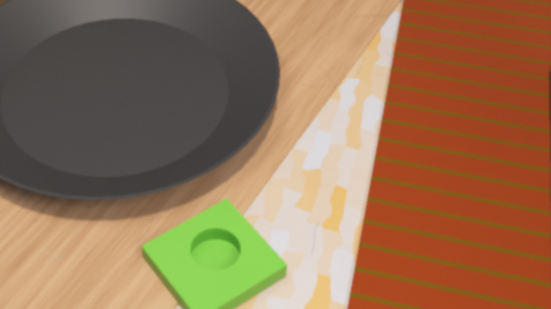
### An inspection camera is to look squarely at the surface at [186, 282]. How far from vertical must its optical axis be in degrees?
0 degrees.

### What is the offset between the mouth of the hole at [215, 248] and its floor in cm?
1 centimeter.

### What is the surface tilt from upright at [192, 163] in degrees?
58 degrees.

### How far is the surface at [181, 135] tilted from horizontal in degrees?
0 degrees.

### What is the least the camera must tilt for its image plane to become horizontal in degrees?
42 degrees.

